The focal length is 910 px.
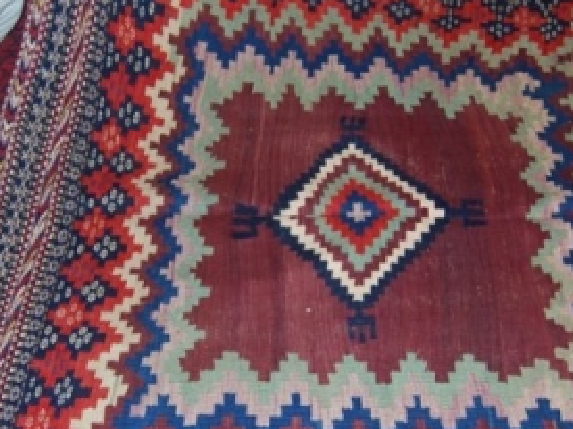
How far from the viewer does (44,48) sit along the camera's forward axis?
194 centimetres

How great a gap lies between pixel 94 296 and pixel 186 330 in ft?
0.63

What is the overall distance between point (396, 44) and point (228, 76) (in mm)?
399

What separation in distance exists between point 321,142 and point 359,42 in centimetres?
30

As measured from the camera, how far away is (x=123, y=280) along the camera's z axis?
1.71 metres

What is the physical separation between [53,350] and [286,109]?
2.38ft

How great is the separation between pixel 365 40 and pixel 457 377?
854 millimetres

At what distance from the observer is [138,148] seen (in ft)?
6.23

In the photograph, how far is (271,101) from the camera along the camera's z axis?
1997mm

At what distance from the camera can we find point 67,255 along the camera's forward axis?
1765 millimetres

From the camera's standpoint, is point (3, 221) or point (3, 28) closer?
point (3, 221)

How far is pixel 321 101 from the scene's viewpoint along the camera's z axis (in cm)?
201

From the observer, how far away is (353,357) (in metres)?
1.62

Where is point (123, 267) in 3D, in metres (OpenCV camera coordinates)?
(-0.31, 0.10, 1.73)

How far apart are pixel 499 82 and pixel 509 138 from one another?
17 centimetres

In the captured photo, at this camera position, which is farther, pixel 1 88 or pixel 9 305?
pixel 1 88

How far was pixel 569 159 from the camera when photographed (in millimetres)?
1940

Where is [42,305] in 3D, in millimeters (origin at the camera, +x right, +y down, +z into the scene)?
(-456, 170, 1694)

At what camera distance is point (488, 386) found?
5.21ft

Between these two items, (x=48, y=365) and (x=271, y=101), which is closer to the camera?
(x=48, y=365)

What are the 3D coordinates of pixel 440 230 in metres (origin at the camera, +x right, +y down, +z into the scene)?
(0.30, 0.03, 1.79)
